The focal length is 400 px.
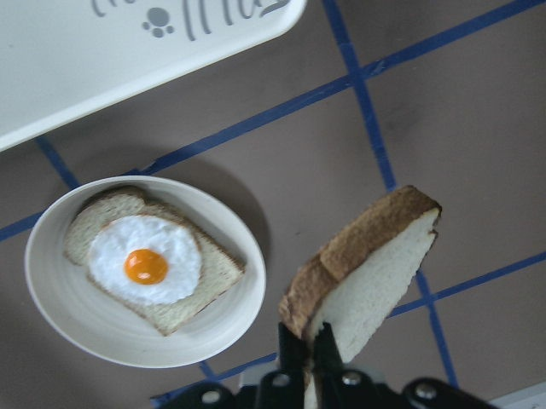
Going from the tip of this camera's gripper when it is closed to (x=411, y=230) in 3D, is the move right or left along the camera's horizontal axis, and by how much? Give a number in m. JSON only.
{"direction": "right", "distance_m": 0.041}

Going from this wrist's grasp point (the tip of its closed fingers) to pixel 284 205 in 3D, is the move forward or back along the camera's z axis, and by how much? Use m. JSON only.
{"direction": "forward", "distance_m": 0.187}

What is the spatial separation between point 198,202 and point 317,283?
0.662ft

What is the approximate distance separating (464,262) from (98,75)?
36.1cm

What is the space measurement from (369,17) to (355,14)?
1.1 centimetres

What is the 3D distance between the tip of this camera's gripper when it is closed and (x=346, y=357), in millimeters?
38

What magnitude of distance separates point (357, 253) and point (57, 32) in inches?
10.35

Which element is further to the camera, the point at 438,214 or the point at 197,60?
the point at 197,60

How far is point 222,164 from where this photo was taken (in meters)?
0.327

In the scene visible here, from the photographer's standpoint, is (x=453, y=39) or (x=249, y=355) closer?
(x=453, y=39)

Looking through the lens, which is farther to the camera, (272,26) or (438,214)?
(272,26)

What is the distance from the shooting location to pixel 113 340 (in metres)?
0.376

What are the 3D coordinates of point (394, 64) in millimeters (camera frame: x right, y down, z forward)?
(91, -107, 303)

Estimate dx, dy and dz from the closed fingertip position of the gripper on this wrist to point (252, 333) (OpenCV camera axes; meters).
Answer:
(-0.035, 0.075, 0.248)

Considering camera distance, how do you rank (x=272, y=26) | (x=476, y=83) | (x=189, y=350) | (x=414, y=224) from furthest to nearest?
(x=189, y=350) > (x=476, y=83) > (x=272, y=26) > (x=414, y=224)

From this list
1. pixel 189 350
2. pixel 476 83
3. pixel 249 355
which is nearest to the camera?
pixel 476 83

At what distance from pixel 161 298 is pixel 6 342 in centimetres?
17.8

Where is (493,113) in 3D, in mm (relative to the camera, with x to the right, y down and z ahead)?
(180, -75, 325)

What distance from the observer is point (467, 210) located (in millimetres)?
362

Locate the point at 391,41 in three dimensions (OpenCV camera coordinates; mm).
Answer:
(87, -122, 296)

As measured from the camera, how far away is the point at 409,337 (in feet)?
1.388

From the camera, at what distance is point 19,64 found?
0.923 ft

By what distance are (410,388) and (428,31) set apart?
0.271 metres

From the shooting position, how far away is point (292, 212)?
35.1cm

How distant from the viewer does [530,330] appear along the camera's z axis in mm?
431

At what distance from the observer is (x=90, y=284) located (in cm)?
36.3

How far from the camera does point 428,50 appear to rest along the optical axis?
11.83 inches
